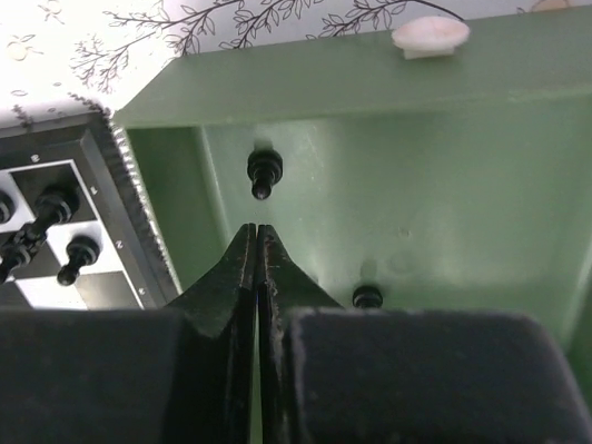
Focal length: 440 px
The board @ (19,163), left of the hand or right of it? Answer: left
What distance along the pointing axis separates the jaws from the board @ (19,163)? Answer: approx. 4.7cm
